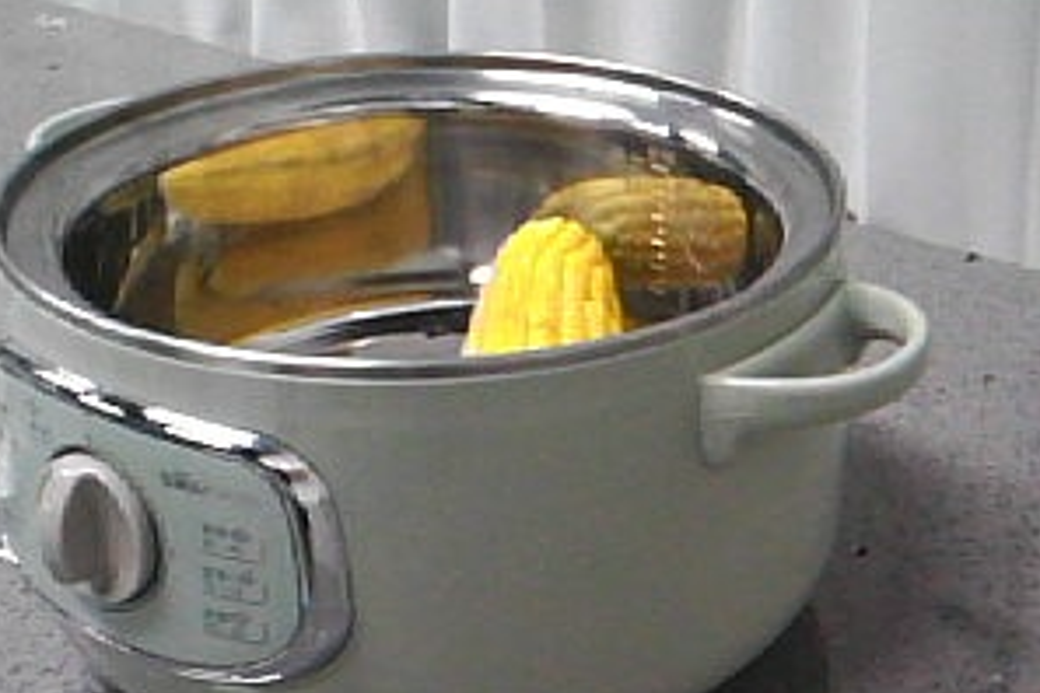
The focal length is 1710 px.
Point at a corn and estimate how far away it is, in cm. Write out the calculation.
Pixel: (555, 292)
Edge pixels: (479, 294), (611, 272)
Size in the image = √((611 - 479)² + (294 - 272)²) = 134 px
Actual size ≈ 4.1 cm
Distance from the camera = focal length · actual size / size in the image = 1710 · 4.1 / 134 = 52.3 cm
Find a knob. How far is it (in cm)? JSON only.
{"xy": [96, 523], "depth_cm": 42.3}
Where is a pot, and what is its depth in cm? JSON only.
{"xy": [327, 537], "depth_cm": 40.1}
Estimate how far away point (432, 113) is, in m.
0.581
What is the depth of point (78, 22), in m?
1.099
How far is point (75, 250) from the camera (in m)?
0.482
